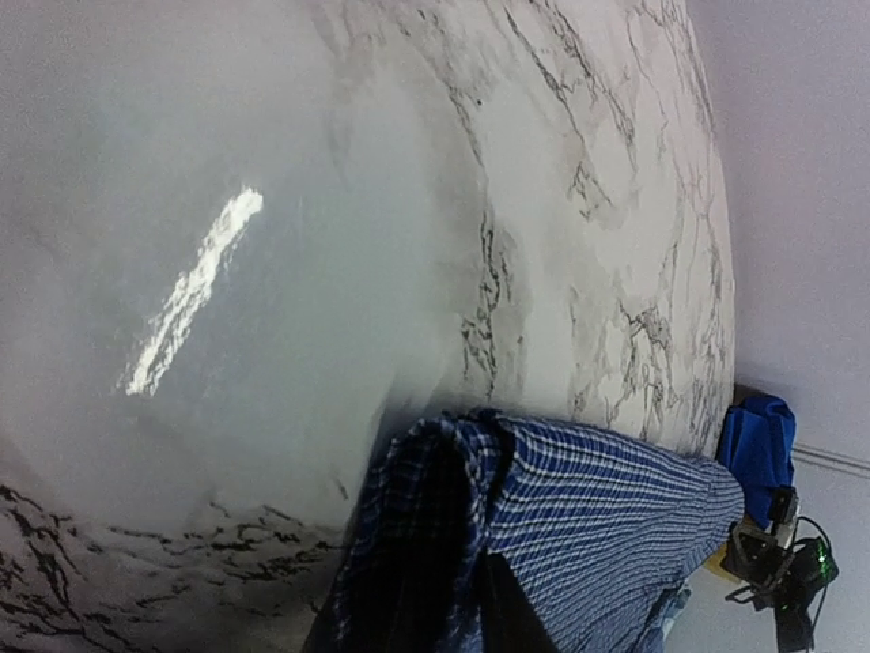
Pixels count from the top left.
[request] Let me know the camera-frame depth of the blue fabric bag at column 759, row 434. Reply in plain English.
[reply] 24.5in from the camera.
